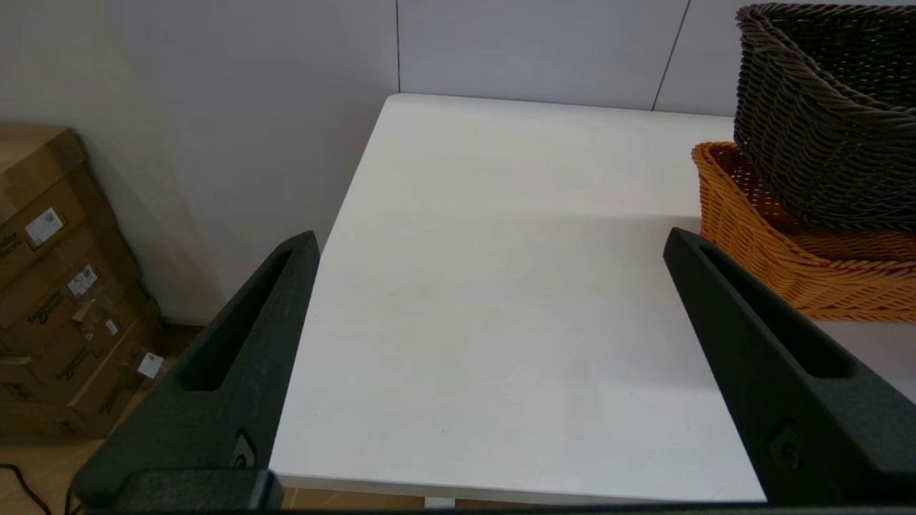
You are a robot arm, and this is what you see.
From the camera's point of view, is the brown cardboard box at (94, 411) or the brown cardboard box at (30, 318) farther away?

brown cardboard box at (94, 411)

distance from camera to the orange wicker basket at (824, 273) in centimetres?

33.3

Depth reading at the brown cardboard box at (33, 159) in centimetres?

76.3

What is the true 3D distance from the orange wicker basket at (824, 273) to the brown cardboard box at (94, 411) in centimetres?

128.1

